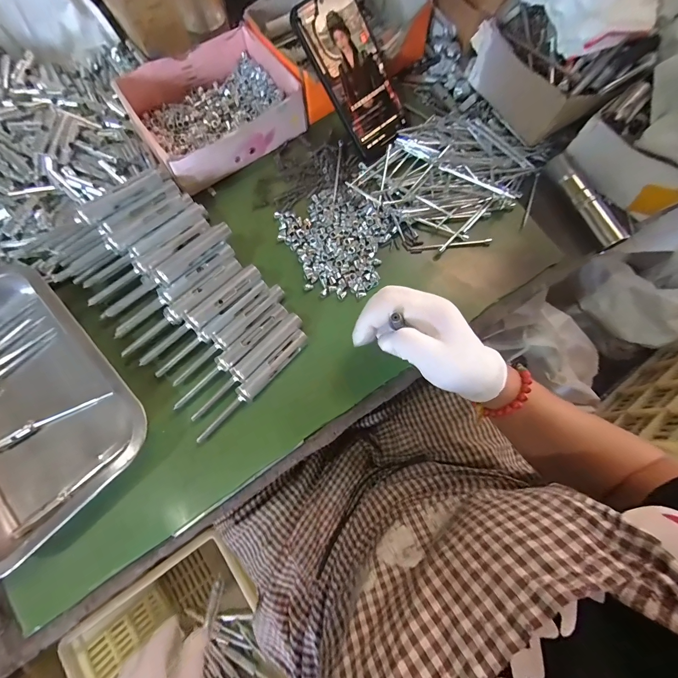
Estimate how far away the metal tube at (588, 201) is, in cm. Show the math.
Endpoints: (557, 155), (621, 242)
Real size: about 12.1 cm
Size in pixels = sqrt((621 - 557)^2 + (242 - 155)^2) = 108 px
Focal length: about 320 px
Depth = focal length * real size / size in pixels = 320 * 12.1 / 108 = 35.9 cm
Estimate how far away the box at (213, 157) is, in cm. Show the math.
Endpoints: (145, 144), (284, 66)
Real size: about 19.0 cm
Size in pixels = sqrt((284 - 145)^2 + (144 - 66)^2) = 159 px
Depth = focal length * real size / size in pixels = 320 * 19.0 / 159 = 38.2 cm
